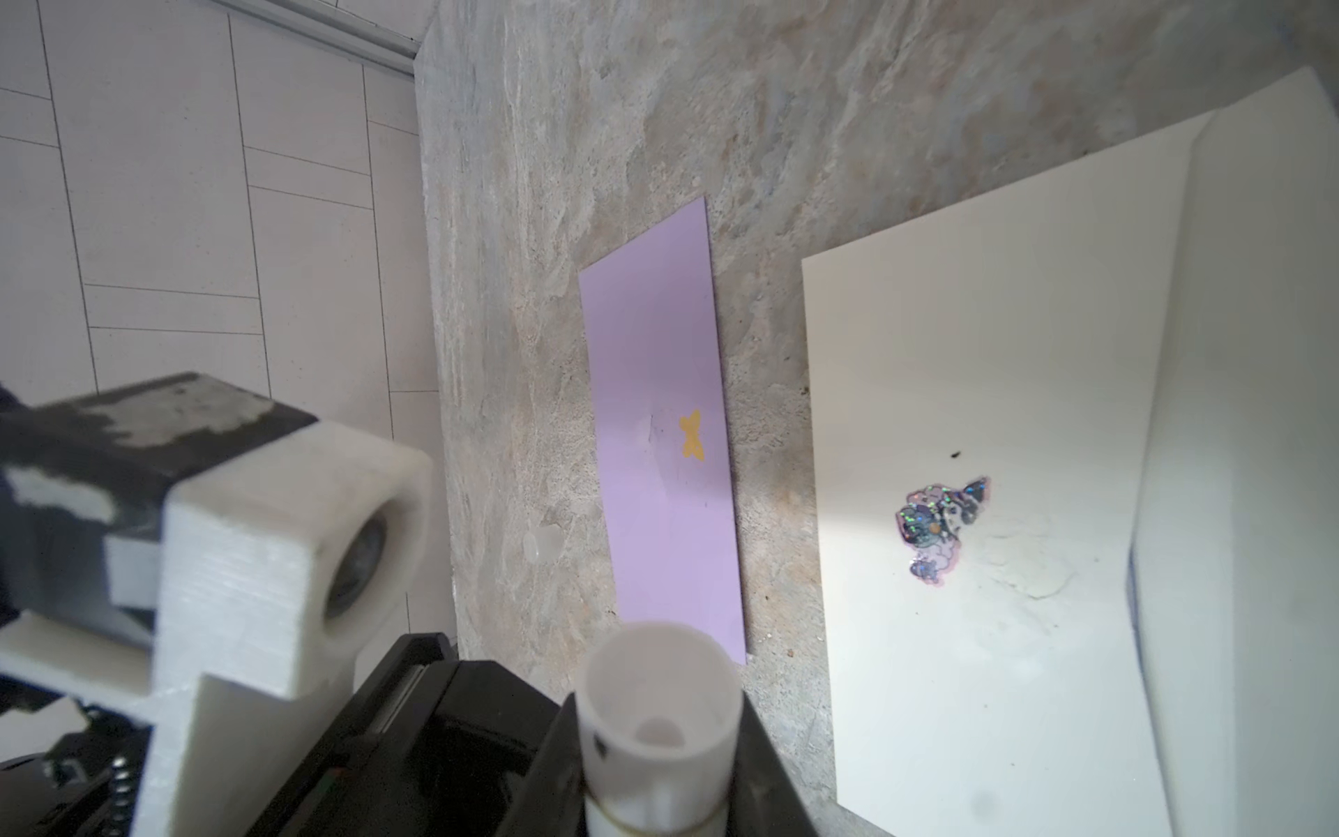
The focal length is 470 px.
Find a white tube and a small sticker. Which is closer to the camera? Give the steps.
White tube: at (676, 786), depth ≈ 6.3 cm
Small sticker: at (941, 510), depth ≈ 16.5 cm
Compare the depths: 6.3 < 16.5
Closer: white tube
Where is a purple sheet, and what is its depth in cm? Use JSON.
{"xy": [648, 306], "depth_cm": 26.7}
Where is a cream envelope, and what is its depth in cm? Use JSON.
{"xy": [987, 318], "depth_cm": 15.1}
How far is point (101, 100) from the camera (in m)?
0.449
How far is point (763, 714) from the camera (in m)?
0.235
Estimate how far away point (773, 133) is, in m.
0.204
